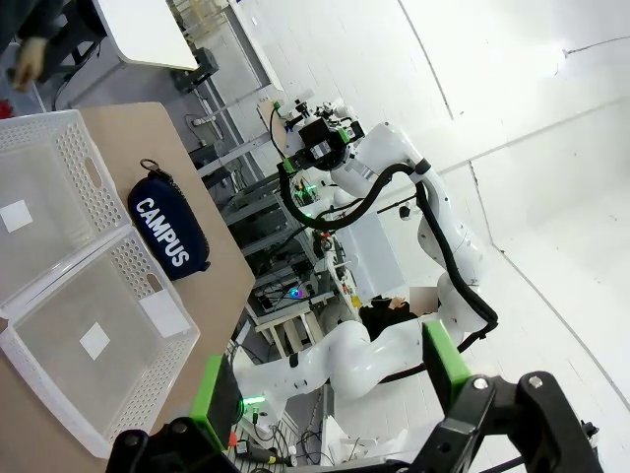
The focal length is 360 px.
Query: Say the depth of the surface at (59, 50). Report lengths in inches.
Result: Estimated at 49.9in.
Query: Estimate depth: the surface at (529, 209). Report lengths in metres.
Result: 3.408m.
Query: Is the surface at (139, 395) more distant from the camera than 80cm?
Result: No.
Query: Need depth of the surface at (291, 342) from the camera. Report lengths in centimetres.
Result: The surface at (291, 342) sits about 297.6cm away.
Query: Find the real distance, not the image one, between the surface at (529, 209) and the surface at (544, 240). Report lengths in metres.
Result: They're about 0.495m apart.
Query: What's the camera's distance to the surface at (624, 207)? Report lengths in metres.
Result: It's about 2.661m away.
